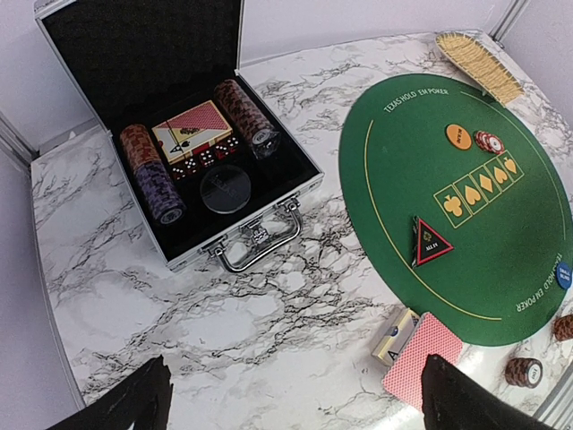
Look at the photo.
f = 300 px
the marble near <300, 403> depth (from camera): 282 millimetres
the spot at pixel <501, 28> depth (from camera): 629 millimetres
the spot at pixel <84, 258> depth (from camera): 313 millimetres
the spot at pixel <363, 367> depth (from camera): 301 millimetres
